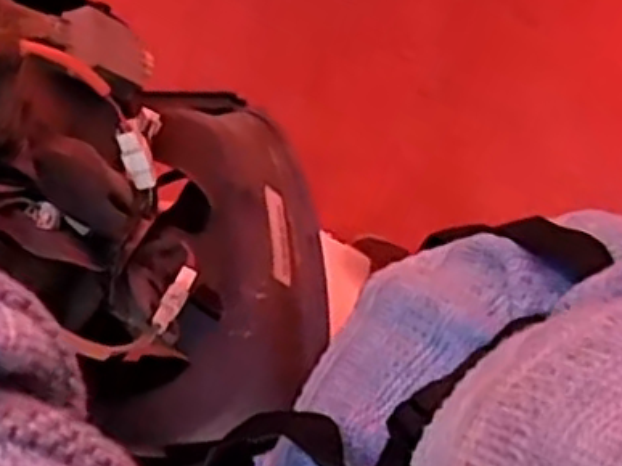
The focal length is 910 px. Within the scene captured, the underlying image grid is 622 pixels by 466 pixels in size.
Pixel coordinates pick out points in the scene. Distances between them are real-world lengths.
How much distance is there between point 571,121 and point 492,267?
1.038 m

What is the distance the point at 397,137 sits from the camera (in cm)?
148.6

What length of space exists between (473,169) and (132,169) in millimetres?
954

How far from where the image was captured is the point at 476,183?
146.9 centimetres

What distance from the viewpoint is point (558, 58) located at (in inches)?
55.36

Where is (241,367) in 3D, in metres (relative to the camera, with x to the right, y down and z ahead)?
(-0.056, 0.103, 0.739)

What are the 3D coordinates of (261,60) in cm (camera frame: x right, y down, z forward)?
(-8.2, -28.6, 149.6)

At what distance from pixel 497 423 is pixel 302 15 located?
131.2cm

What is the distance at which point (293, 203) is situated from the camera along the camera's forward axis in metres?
0.815

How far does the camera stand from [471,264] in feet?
1.538

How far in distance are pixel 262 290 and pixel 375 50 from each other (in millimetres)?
814

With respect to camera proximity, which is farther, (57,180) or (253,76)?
(253,76)

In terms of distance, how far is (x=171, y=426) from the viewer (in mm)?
734

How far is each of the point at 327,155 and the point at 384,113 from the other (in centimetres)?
11.4

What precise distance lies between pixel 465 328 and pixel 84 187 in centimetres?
24.9

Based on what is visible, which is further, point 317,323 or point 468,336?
point 317,323

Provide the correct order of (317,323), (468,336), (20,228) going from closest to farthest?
(468,336) → (20,228) → (317,323)

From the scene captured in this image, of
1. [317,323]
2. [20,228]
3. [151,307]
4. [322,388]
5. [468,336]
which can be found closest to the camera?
[468,336]

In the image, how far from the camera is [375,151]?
4.885ft

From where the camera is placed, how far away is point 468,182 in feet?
4.826

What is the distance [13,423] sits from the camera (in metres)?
0.099

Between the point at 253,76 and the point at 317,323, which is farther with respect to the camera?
the point at 253,76

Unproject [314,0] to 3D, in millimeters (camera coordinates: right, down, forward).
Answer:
(6, -378, 1472)
